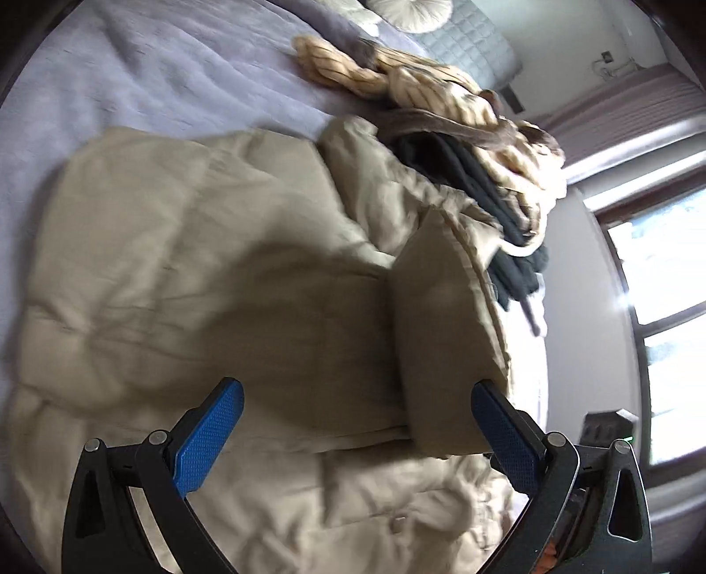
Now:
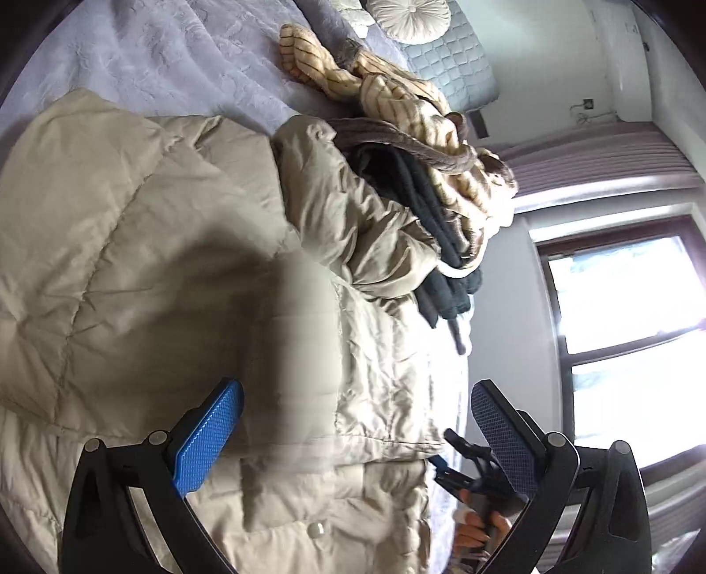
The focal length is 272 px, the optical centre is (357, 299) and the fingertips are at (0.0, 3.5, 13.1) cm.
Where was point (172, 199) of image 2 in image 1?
[229, 206]
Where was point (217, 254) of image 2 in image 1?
[280, 251]
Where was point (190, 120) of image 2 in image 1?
[231, 137]
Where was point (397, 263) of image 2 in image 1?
[463, 245]
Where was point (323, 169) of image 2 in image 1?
[370, 162]
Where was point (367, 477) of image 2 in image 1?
[449, 469]
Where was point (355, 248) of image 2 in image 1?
[417, 234]
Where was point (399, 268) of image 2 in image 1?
[466, 250]
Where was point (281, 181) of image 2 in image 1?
[333, 178]
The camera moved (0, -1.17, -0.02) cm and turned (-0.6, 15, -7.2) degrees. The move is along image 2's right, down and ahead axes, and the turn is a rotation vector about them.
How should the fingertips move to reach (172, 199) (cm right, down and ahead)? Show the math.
Match in image 1: (229, 206)
Lens distortion: too large to triangulate
Estimated depth ≈ 11.2 cm
Right of the camera ≈ -9.8 cm
Down from the camera ≈ -5.3 cm
From the fingertips = (right, down, depth) - fingertips = (-9.8, -5.3, 11.2) - (0.0, 3.5, 13.1) = (-9.8, -8.8, -1.9) cm
Would the fingertips close on that exact spot? no
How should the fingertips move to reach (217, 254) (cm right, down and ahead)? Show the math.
Match in image 1: (280, 251)
Lens distortion: too large to triangulate
Estimated depth ≈ 13.6 cm
Right of the camera ≈ -7.8 cm
Down from the camera ≈ -2.5 cm
From the fingertips = (right, down, depth) - fingertips = (-7.8, -2.5, 13.6) - (0.0, 3.5, 13.1) = (-7.8, -6.0, 0.5) cm
Would the fingertips close on that exact spot? no
